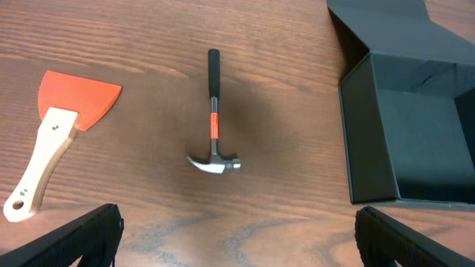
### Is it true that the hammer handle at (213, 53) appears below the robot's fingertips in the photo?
No.

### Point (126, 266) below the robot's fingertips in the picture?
Yes.

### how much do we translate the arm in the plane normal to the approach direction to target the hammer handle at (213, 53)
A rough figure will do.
It needs 4 centimeters to the left and 2 centimeters up.

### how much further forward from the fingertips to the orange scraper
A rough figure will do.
About 22 centimeters.

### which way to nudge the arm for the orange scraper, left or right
From what I can see, left.

